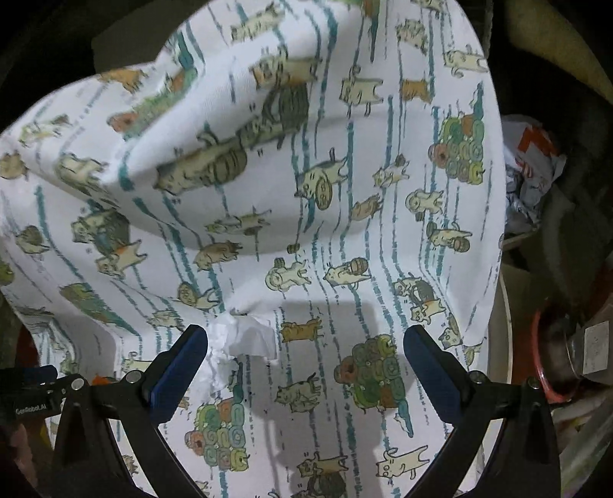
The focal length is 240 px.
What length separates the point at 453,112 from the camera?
165mm

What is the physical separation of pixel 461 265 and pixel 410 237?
2.86 inches

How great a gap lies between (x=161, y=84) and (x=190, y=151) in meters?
0.097

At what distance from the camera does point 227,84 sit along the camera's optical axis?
0.085 meters

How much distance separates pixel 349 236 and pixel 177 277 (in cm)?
16.8

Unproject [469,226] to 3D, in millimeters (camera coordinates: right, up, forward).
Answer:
(178, 35, 212)

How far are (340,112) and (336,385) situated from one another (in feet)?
0.741

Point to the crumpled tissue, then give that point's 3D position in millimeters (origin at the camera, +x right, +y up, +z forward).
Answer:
(245,342), at (-57, -80, 208)

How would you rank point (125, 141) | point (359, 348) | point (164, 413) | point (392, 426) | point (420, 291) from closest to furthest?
point (164, 413) → point (125, 141) → point (392, 426) → point (359, 348) → point (420, 291)

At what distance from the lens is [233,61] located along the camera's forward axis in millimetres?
91

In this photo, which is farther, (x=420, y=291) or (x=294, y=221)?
(x=420, y=291)

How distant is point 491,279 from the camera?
8.23 inches

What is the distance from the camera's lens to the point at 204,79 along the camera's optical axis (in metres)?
0.094

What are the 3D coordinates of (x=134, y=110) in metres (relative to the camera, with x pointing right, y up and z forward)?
(-0.117, 0.100, 0.104)

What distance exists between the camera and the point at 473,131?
16.6 centimetres

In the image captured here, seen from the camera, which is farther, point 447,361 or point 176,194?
point 176,194

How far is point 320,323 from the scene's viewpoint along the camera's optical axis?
0.233 m

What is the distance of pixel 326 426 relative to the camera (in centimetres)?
17.0
